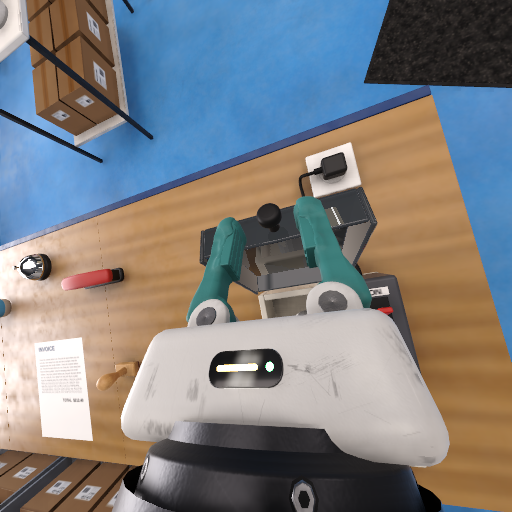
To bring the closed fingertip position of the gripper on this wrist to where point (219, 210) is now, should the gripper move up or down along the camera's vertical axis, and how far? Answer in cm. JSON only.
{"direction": "up", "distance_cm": 8.1}

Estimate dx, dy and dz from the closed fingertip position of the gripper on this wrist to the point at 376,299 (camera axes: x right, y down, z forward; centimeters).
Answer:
(16.2, 8.4, 13.3)

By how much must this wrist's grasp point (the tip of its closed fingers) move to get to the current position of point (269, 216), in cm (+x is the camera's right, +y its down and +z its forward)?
(0.1, -0.5, 0.3)

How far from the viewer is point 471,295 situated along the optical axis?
28.6cm

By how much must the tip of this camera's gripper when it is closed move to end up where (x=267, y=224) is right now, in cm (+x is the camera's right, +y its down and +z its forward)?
(0.0, 0.0, 0.5)

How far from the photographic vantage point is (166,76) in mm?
1587

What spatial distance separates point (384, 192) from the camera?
32.3 centimetres

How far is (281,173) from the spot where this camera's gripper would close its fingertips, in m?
0.297

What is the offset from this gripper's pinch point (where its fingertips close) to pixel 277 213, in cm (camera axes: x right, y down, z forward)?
(0.7, -0.7, 0.3)

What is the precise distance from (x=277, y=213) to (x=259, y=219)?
0.013 meters

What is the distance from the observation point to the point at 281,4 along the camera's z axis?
52.06 inches

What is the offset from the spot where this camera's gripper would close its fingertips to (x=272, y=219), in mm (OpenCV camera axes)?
(3, -3, 3)

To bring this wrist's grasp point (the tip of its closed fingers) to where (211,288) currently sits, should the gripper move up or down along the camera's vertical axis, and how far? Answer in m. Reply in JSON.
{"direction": "down", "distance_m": 0.038}

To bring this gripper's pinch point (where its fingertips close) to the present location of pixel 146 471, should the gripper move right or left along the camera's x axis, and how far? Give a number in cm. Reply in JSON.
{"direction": "left", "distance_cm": 2.9}

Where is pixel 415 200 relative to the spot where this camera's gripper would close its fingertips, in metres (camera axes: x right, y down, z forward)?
(0.266, -0.073, 0.189)

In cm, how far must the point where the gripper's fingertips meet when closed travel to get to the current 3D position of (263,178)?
30.0

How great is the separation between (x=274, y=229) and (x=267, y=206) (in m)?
0.020

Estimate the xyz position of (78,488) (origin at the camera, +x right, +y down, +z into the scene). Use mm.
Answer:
(-1299, 1702, 1320)

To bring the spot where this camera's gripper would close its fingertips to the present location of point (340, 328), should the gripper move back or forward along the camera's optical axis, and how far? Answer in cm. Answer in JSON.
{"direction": "back", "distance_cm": 7.8}
